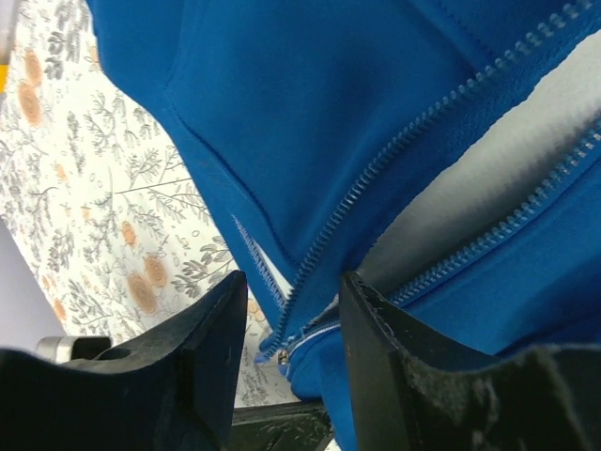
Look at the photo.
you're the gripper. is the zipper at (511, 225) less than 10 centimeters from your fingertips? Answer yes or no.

yes

